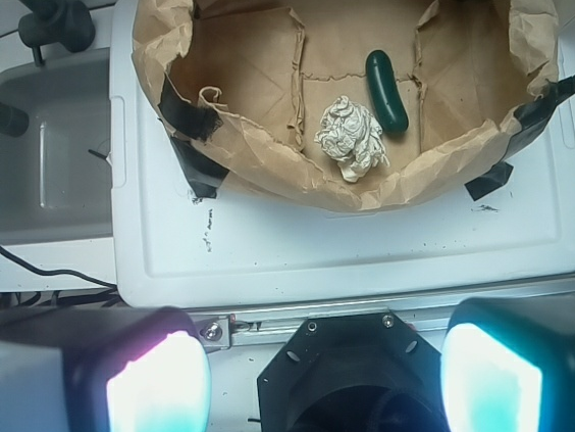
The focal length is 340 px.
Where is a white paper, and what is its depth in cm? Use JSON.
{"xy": [352, 137], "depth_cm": 24.6}
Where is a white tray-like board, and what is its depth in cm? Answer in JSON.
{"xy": [336, 251], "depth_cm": 27.9}
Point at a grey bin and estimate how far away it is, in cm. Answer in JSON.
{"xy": [51, 156], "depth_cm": 35.8}
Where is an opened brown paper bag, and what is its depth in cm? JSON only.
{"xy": [255, 172], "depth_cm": 16.9}
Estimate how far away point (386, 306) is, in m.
0.27
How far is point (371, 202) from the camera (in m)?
0.16
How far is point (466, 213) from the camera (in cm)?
28.1
